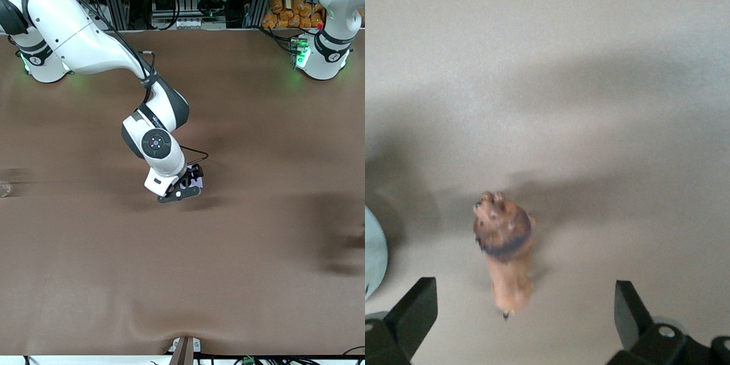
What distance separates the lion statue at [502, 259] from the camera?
From where the picture was taken, the lion statue at [502, 259] is about 18.2 cm away.
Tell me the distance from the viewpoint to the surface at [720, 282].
The camera sees the surface at [720, 282] at a depth of 25.2 cm.
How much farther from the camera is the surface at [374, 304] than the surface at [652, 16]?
The range offset of the surface at [374, 304] beyond the surface at [652, 16] is 6.0 cm.
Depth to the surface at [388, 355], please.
From where the picture was taken, the surface at [388, 355] is about 8.4 cm away.
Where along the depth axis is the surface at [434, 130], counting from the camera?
The depth of the surface at [434, 130] is 22.3 cm.
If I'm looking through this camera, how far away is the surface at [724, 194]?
Measured from the camera, the surface at [724, 194] is 23.3 cm away.
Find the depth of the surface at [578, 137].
The scene depth at the surface at [578, 137] is 22.3 cm.
